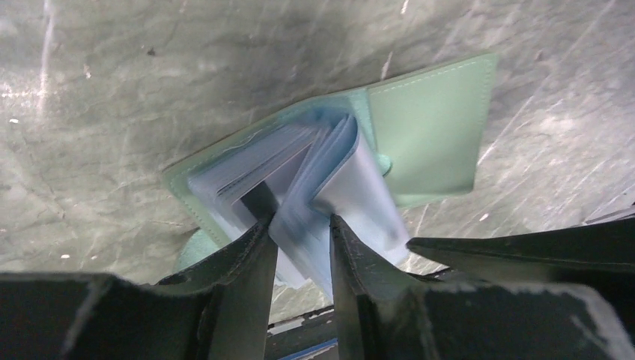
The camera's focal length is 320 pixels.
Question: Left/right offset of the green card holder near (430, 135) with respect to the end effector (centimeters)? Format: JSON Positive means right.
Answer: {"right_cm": 7.6}

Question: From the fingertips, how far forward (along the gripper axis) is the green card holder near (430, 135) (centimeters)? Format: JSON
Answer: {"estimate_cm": 6.9}

